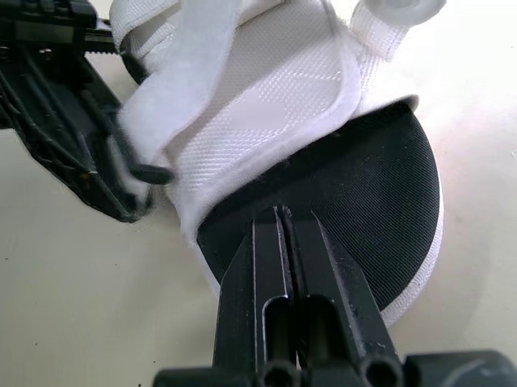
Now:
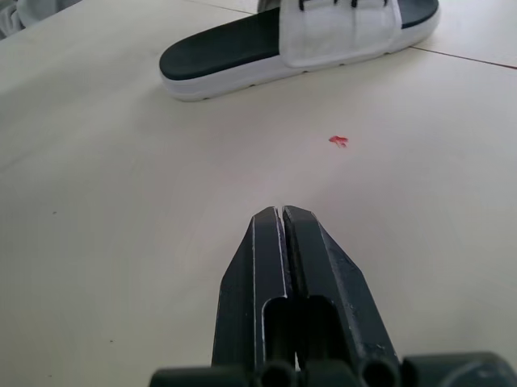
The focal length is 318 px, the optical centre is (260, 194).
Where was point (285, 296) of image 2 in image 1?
on the gripper
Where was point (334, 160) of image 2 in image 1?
out of view
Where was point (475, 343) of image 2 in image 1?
out of view
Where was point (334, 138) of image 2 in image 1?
out of view
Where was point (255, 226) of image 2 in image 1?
on the gripper
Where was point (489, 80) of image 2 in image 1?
out of view
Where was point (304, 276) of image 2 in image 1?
on the gripper
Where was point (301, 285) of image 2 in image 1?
on the gripper
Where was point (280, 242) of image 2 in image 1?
on the gripper
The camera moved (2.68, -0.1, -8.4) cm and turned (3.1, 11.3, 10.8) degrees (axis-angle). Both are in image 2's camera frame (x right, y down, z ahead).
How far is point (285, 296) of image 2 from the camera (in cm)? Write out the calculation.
Same point in image 1: it moves with the camera, so can't triangulate
Estimated depth: about 6.1 cm
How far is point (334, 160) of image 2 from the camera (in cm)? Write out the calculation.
Same point in image 1: out of view, so can't triangulate
Estimated depth: about 21.0 cm
